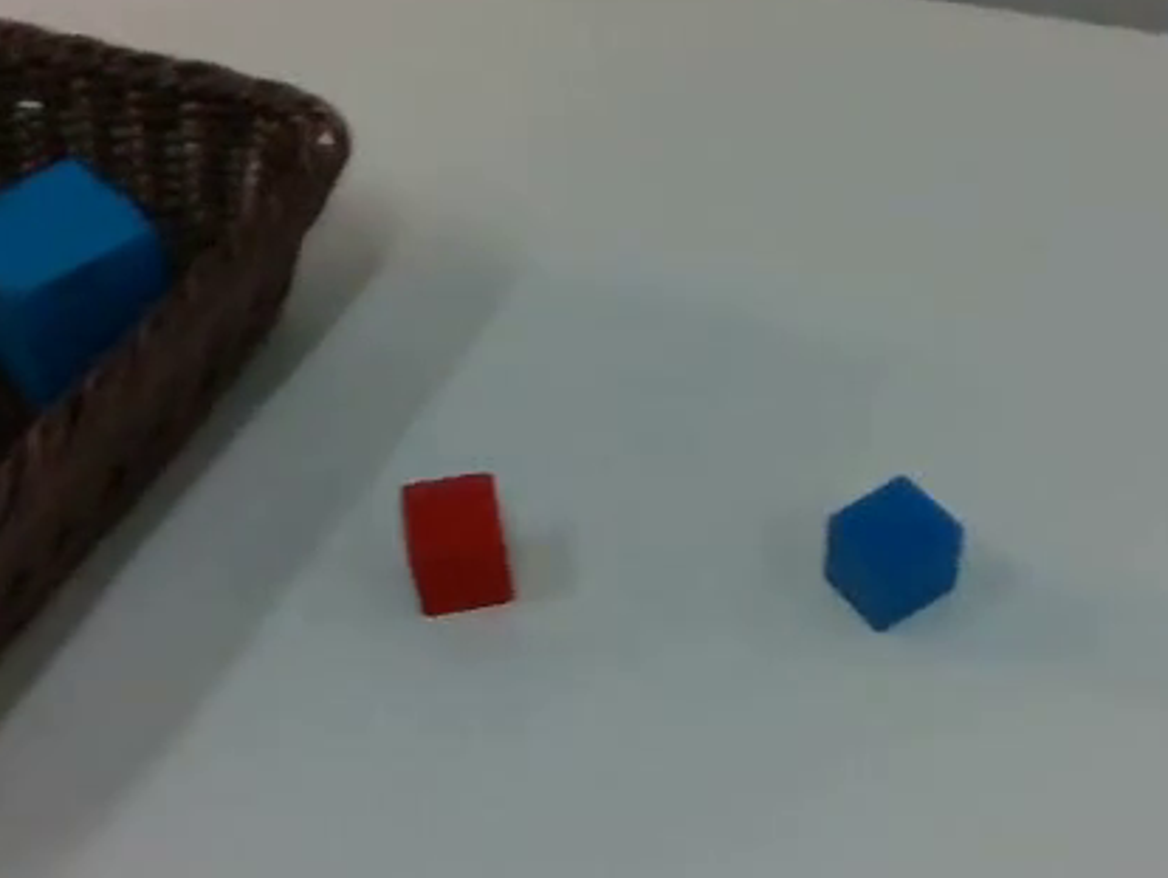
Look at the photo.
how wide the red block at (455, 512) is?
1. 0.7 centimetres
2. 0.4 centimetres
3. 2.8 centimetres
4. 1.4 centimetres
3

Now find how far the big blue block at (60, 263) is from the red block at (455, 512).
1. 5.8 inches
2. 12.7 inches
1

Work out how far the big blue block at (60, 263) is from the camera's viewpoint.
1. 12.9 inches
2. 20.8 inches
2

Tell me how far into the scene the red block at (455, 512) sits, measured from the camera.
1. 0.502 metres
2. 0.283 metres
1

